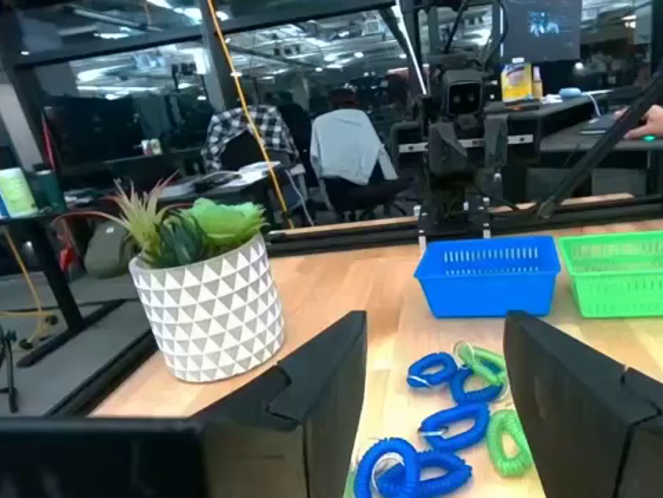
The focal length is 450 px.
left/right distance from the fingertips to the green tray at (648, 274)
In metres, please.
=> Right 0.225 metres
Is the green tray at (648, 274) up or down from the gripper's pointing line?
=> Down
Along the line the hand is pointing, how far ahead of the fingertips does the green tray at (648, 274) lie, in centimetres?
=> 29.3 centimetres
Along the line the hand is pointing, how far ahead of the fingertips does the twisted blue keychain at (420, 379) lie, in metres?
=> 0.229 metres
